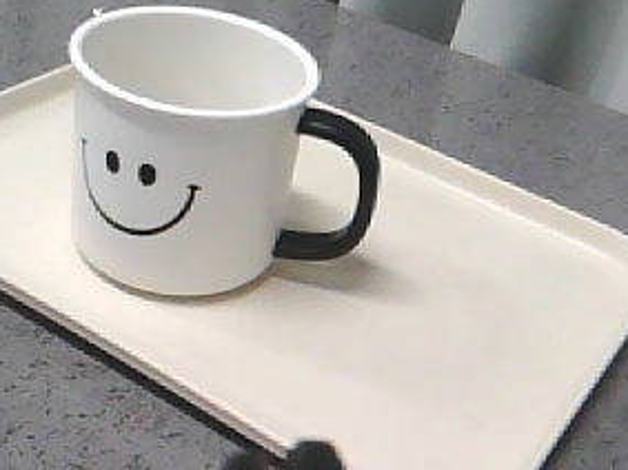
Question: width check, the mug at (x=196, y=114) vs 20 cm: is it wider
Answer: Nope.

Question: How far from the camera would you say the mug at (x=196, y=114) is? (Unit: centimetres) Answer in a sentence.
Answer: Its depth is about 37.1 cm.

